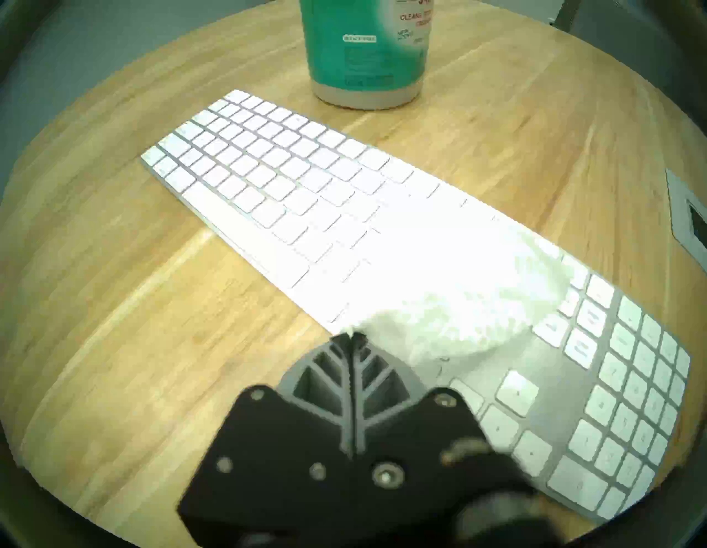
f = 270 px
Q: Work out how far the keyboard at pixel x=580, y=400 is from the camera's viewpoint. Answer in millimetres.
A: 102 mm
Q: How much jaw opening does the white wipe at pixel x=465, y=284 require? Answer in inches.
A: 3.1 in
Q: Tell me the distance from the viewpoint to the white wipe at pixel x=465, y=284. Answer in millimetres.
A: 130 mm
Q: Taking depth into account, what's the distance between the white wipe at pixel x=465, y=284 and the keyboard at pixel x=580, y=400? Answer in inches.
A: 3.0 in
